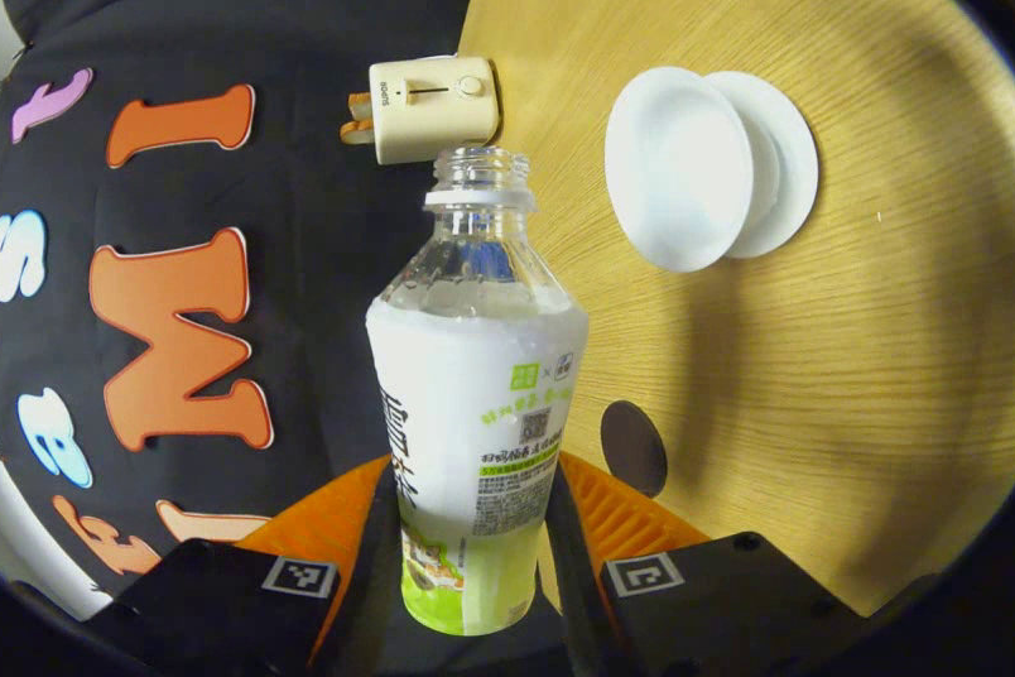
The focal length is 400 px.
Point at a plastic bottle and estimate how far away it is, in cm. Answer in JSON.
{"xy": [475, 322], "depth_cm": 9.3}
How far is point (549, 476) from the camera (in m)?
0.11
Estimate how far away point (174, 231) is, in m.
0.55
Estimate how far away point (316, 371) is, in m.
0.61
